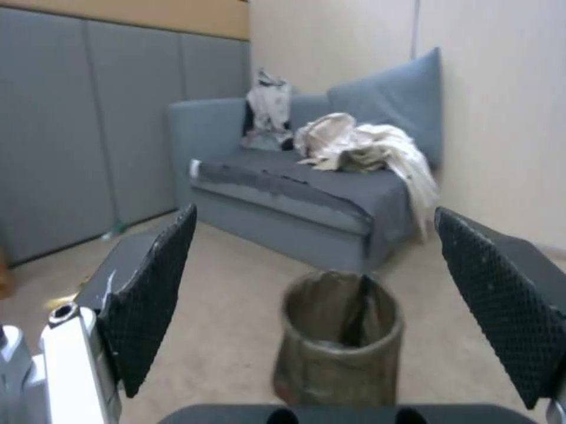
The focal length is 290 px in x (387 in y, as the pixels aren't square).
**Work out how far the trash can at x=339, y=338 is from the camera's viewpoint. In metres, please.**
It's about 0.722 metres away.

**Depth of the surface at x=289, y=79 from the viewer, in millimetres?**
About 2104 millimetres.

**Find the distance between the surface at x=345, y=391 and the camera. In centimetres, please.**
Estimated at 48.2 centimetres.

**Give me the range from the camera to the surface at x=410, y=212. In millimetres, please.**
I'd estimate 1348 millimetres.

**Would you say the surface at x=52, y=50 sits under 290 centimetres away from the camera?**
Yes.

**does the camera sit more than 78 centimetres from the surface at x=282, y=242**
Yes.

